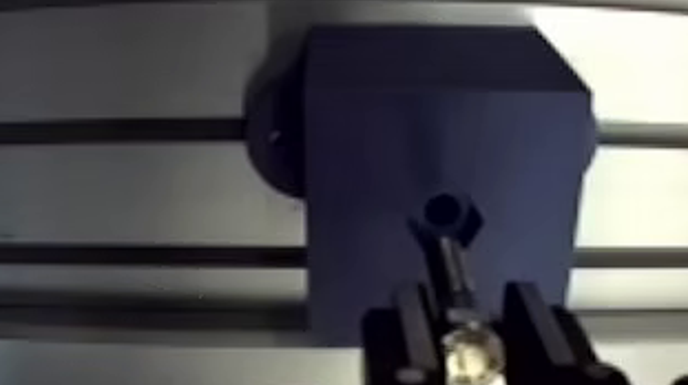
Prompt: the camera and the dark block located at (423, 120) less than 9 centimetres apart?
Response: Nope

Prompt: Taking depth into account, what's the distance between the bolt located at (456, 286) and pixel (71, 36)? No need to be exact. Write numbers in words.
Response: Sixteen centimetres

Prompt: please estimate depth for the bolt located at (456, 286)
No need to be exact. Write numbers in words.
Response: Nineteen centimetres

